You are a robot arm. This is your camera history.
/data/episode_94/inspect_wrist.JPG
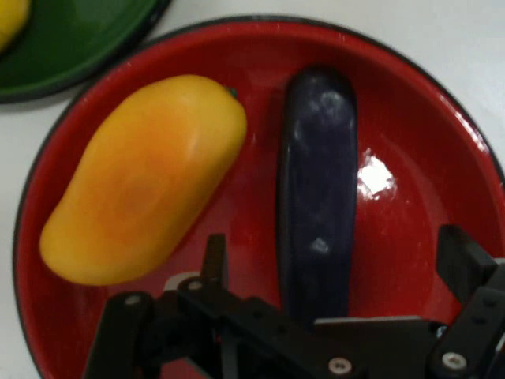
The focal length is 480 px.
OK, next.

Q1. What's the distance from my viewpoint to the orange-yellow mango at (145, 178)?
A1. 20.9 cm

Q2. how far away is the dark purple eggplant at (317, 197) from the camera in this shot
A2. 21.9 cm

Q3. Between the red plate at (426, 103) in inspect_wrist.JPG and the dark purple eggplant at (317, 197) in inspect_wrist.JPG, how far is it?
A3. 6.8 cm

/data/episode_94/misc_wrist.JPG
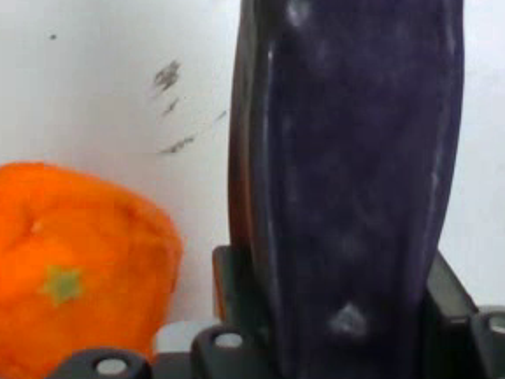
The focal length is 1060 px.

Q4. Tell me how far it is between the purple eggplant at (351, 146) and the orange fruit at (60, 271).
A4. 11.0 cm

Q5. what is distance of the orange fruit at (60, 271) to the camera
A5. 25.5 cm

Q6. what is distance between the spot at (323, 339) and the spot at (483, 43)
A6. 16.5 cm

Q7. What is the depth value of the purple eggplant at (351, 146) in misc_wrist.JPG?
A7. 16.8 cm

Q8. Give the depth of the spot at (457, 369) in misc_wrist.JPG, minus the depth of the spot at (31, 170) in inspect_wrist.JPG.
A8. -5.8 cm

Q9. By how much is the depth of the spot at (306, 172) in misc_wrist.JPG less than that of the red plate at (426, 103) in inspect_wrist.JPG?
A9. 5.5 cm

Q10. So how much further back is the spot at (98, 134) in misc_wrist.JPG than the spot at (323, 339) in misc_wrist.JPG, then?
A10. 11.6 cm

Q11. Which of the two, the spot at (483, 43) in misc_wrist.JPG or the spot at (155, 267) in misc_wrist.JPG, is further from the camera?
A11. the spot at (483, 43) in misc_wrist.JPG

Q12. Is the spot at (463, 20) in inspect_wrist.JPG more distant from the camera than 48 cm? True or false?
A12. false

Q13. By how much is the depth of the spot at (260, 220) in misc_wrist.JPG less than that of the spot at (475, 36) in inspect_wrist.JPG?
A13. 7.6 cm

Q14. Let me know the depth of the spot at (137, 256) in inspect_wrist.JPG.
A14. 21.5 cm

